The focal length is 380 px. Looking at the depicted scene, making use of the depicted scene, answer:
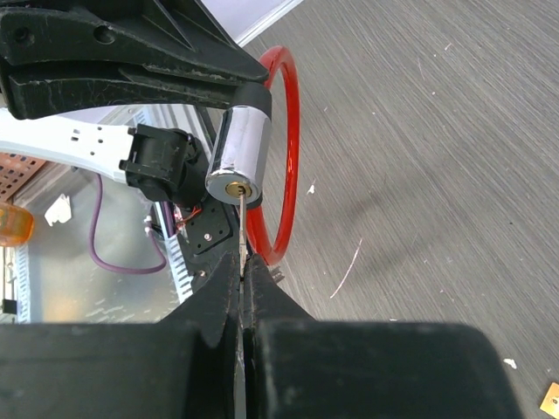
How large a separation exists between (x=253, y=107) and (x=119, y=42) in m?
0.068

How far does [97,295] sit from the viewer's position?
2.011ft

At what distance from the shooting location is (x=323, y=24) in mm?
595

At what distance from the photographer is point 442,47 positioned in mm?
494

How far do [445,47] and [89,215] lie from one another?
64.1 centimetres

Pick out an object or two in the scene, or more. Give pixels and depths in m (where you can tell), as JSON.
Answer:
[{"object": "brass keyhole", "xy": [236, 188], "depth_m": 0.159}, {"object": "key", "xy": [243, 218]}]

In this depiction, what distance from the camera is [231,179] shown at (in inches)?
6.11

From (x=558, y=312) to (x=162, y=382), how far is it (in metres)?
0.423

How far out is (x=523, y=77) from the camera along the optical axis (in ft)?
1.441

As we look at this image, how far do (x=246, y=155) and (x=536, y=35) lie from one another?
1.487 feet

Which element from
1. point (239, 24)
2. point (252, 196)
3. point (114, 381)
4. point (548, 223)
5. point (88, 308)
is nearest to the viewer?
point (114, 381)

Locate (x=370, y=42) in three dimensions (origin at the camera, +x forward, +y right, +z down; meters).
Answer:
(0.545, 0.127, -0.236)

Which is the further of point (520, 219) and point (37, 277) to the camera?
point (37, 277)

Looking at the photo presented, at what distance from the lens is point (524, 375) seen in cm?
35.1

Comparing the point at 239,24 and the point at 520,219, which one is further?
the point at 239,24

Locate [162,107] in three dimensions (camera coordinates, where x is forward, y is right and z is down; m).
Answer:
(0.702, -0.224, -0.193)

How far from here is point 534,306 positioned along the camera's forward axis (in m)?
0.365

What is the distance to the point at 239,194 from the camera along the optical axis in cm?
16.0
